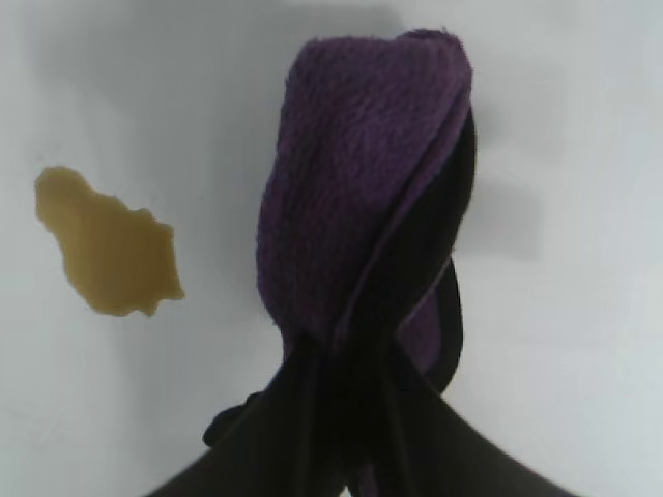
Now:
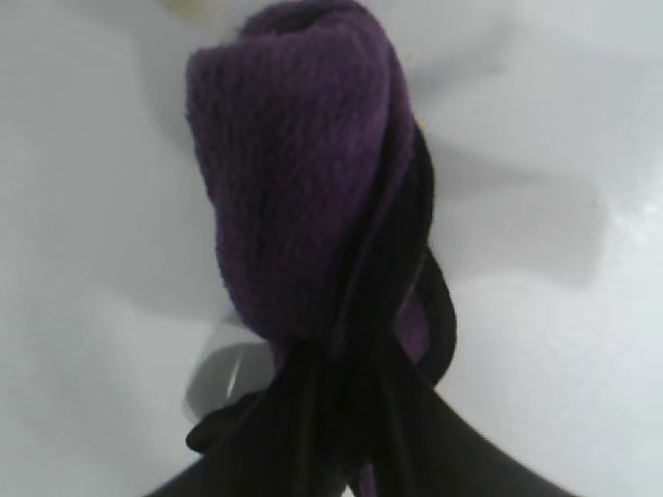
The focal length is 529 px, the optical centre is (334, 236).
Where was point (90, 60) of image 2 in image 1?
[20, 230]
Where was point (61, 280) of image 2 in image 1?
[30, 357]
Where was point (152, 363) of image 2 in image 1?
[86, 405]
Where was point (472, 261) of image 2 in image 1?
[237, 306]
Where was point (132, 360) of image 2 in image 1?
[75, 404]
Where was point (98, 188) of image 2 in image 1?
[37, 299]
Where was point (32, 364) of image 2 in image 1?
out of view
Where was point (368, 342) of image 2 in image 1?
on the gripper
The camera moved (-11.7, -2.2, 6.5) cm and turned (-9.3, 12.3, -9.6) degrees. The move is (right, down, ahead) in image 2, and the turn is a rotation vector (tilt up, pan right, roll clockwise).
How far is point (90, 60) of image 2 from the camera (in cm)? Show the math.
In image 1: (20, 230)
Lens distortion: small
Corrected for the turn = (20, 230) rotated by (9.3, -12.3, 9.6) degrees = (-156, 60)
Shift in x = -156 - 90 = -246 px
Pixels from centre = -156 - 334 = -490 px
Depth = (focal length · move right - pixels from centre · move ahead) / shift = (529 · (-11.7) - (-490) · 6.5) / (-246) = (-6189.3 - (-3185)) / (-246) = -3004.3 / (-246) = 12.2 cm
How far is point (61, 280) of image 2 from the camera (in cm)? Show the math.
In image 1: (30, 357)
Lens distortion: small
Corrected for the turn = (30, 357) rotated by (9.3, -12.3, 9.6) degrees = (-149, 212)
Shift in x = -149 - 61 = -210 px
Pixels from centre = -149 - 334 = -483 px
Depth = (focal length · move right - pixels from centre · move ahead) / shift = (529 · (-11.7) - (-483) · 6.5) / (-210) = (-6189.3 - (-3139.5)) / (-210) = -3049.8 / (-210) = 14.5 cm
